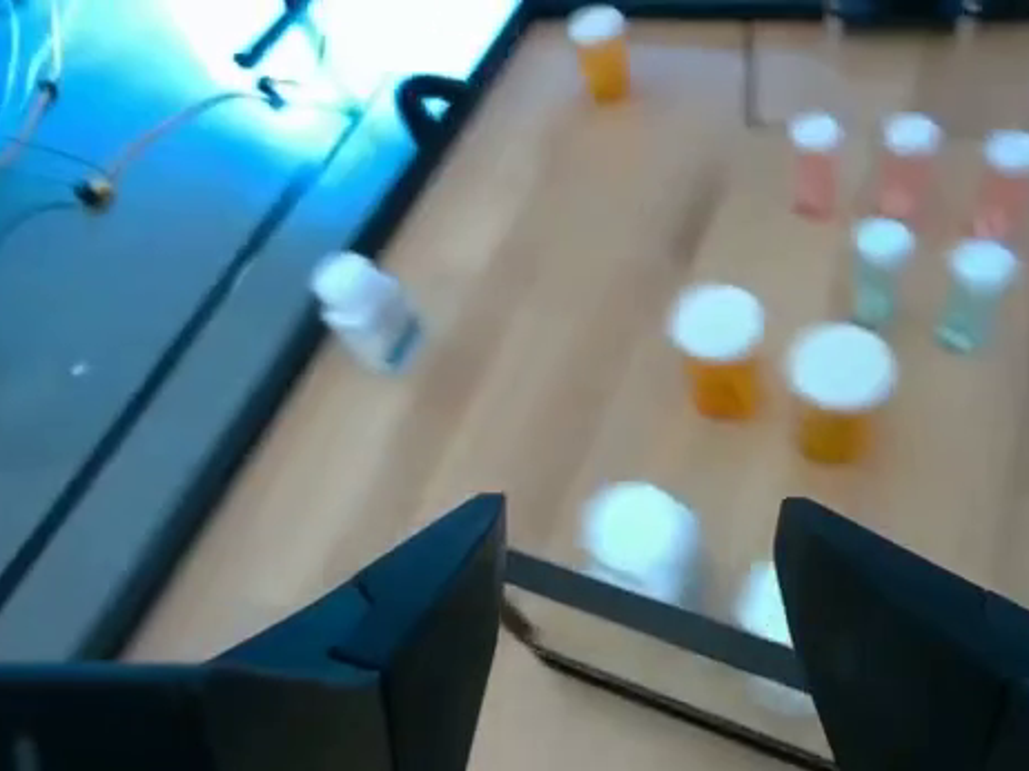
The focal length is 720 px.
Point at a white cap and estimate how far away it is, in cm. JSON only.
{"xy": [843, 368], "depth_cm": 32.7}
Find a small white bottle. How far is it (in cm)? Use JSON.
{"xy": [366, 310], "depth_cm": 48.7}
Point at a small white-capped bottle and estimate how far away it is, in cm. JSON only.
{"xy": [981, 259], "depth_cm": 34.6}
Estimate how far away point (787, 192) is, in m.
0.480
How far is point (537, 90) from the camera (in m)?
0.679
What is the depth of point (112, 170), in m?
2.371
